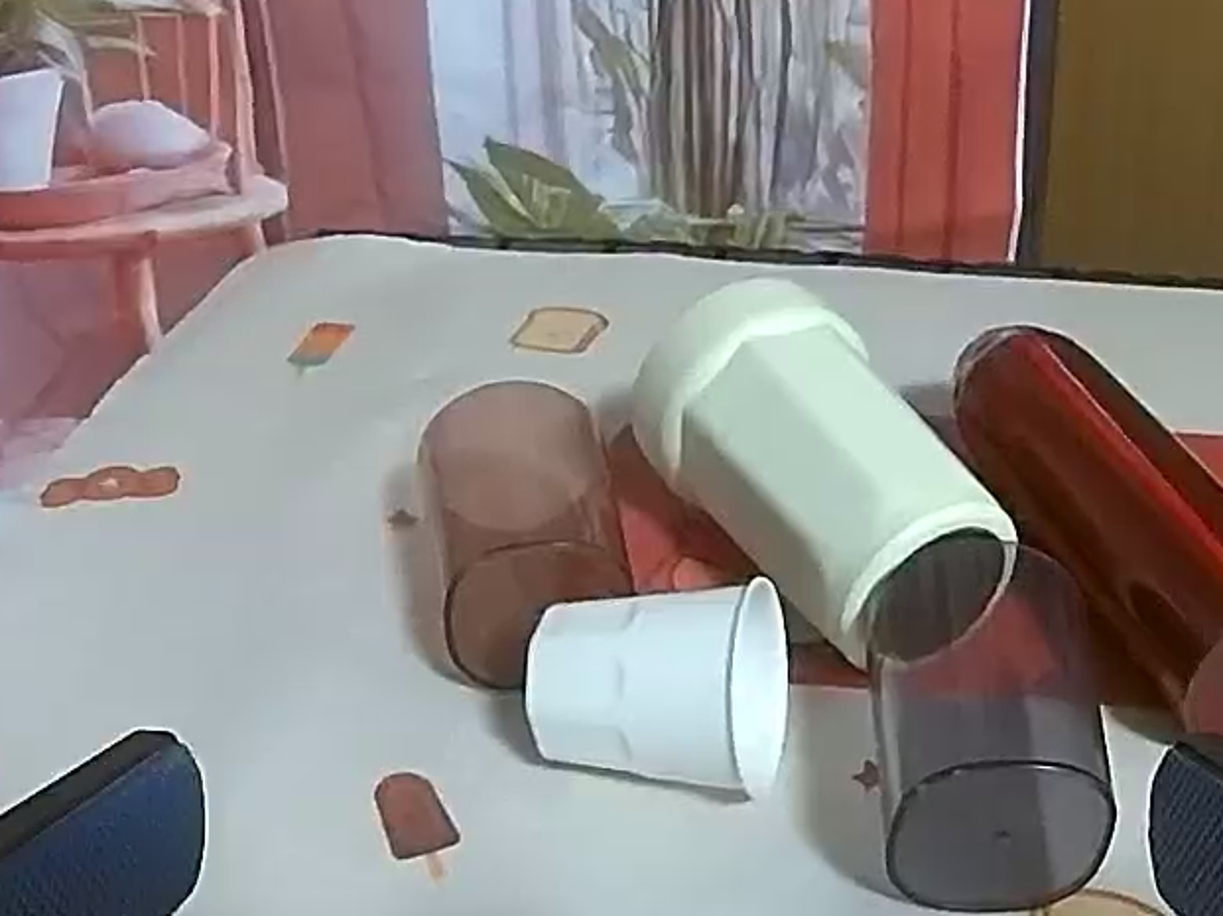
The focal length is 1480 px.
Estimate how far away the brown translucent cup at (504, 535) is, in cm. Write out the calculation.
Real size ≈ 6.0 cm
Edge pixels: (435, 544), (617, 521)
Size in pixels = √((617 - 435)² + (544 - 521)²) = 183 px
Distance from the camera = focal length · real size / size in pixels = 1480 · 6.0 / 183 = 48.5 cm
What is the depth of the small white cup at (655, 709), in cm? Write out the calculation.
Real size ≈ 5.4 cm
Edge pixels: (655, 595), (655, 779)
Size in pixels = 779 - 595 = 184 px
Distance from the camera = focal length · real size / size in pixels = 1480 · 5.4 / 184 = 43.4 cm
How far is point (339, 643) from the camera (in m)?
0.499
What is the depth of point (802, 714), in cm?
46.5
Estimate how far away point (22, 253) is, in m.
0.978
